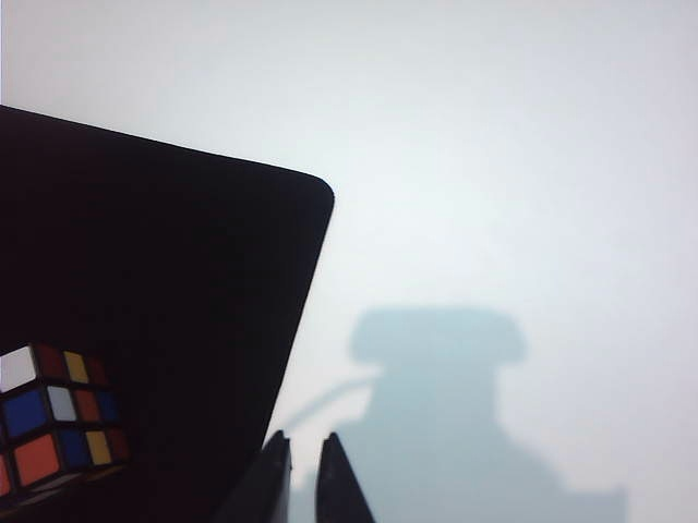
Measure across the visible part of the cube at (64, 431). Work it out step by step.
Actual size ≈ 5.8 cm
Endpoints: (64, 351), (64, 488)
Apparent size = 488 - 351 = 137 px
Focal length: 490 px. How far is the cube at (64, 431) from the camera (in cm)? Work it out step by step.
Distance = focal length × actual size / apparent size = 490 × 5.8 / 137 = 20.7 cm
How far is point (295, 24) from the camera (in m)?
0.331
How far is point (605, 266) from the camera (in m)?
0.274
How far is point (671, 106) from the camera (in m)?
0.306
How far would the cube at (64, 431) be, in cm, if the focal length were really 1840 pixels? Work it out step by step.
Distance = focal length × actual size / apparent size = 1840 × 5.8 / 137 = 77.9 cm
